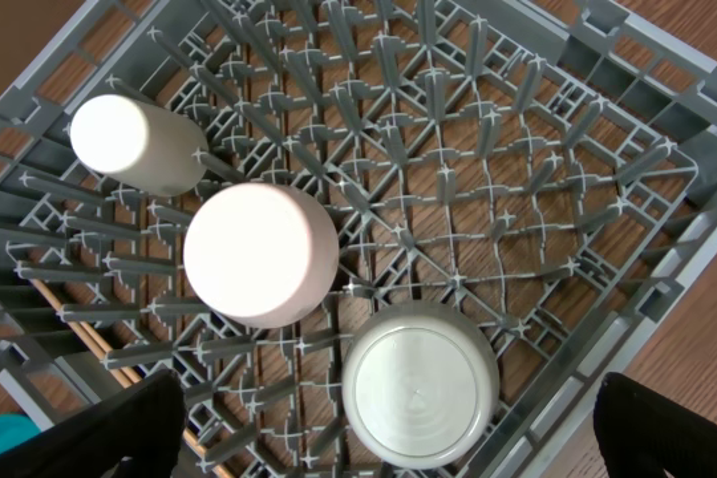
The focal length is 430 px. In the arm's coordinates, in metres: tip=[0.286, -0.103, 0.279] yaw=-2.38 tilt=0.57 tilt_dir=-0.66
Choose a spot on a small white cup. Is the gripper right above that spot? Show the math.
Small white cup: pixel (136, 141)
Where the gripper would land: (418, 330)
Gap right in the picture ≈ -0.200 m
Gap up in the picture ≈ 0.131 m
Picture right, in the arm's axes = (cos(yaw), sin(yaw)) = (cos(-2.38), sin(-2.38)) = (-0.724, -0.690)
Picture up, in the arm's axes = (-sin(yaw), cos(yaw)) = (0.690, -0.724)
Move = gap right × picture right + gap up × picture up = -0.200 × (-0.724, -0.690) + 0.131 × (0.690, -0.724) = (0.235, 0.043) m
Goal = tip + move = (0.286, -0.103) + (0.235, 0.043) = (0.521, -0.060) m
Length of the move = √(0.235² + 0.043²) = 0.239 m
Lined up (within 0.02 m)? 0.239 ≥ 0.02, so no
